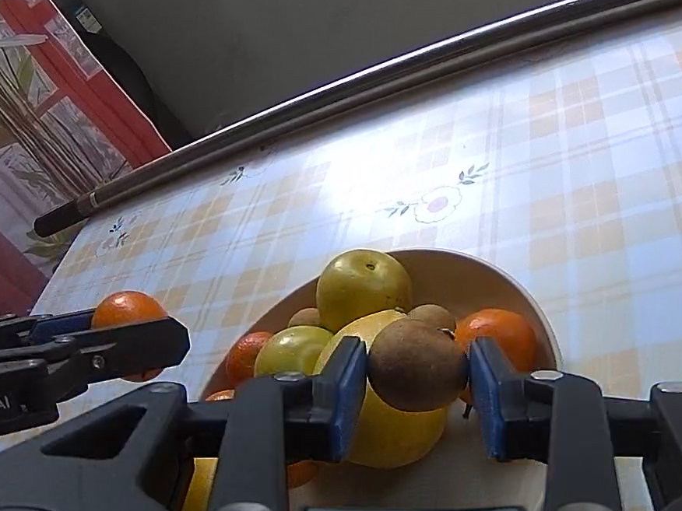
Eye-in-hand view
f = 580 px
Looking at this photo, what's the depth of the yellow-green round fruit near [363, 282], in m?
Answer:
about 0.264 meters
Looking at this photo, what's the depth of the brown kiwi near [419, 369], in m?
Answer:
about 0.126 meters
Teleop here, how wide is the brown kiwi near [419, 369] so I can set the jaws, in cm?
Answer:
about 2.3 centimeters
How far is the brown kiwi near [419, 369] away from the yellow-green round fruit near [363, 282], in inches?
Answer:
about 5.5 inches
